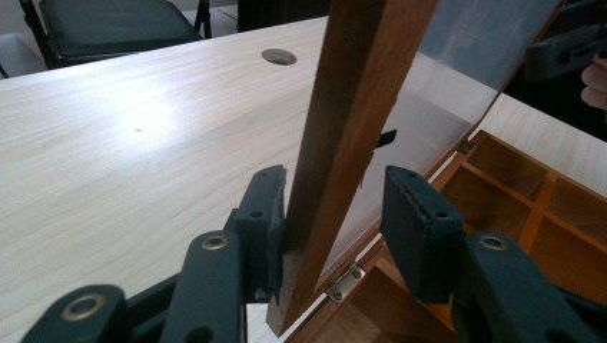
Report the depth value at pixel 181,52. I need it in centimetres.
39.1 cm
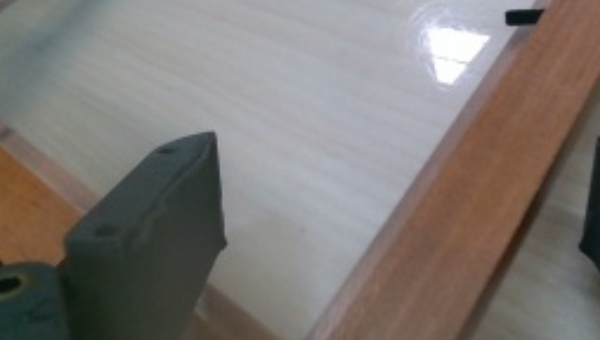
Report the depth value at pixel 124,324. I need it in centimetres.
6.9 cm
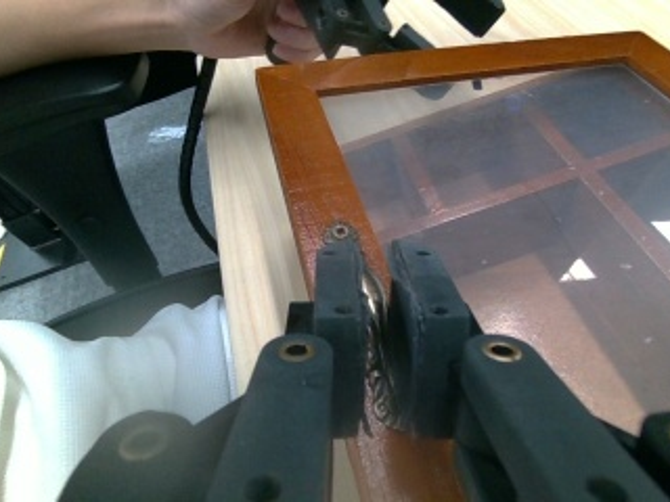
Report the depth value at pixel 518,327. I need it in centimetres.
13.6 cm
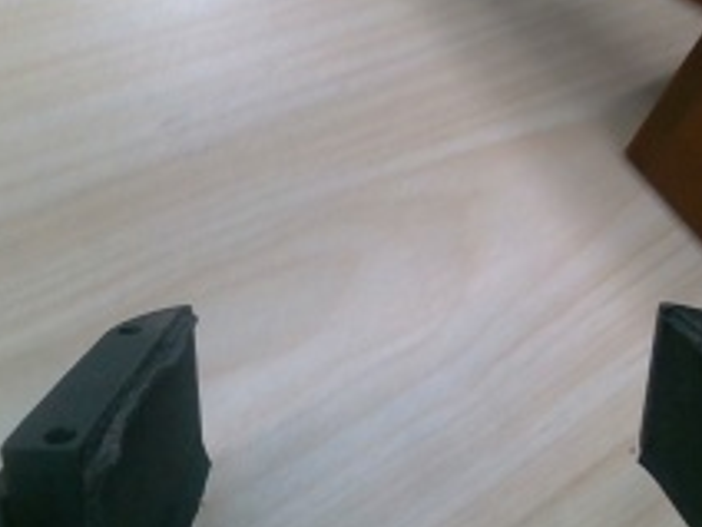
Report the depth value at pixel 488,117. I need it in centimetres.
17.8 cm
